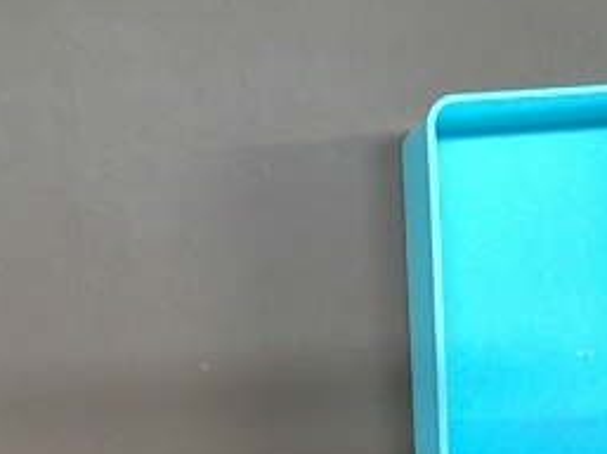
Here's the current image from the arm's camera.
- pixel (x=294, y=60) ↔ pixel (x=225, y=31) distance (mm): 46
- camera depth of pixel (x=294, y=60) (mm): 583
- range to pixel (x=520, y=377) (mm): 602
- line length pixel (x=520, y=377) to pixel (x=346, y=41) (mm): 240
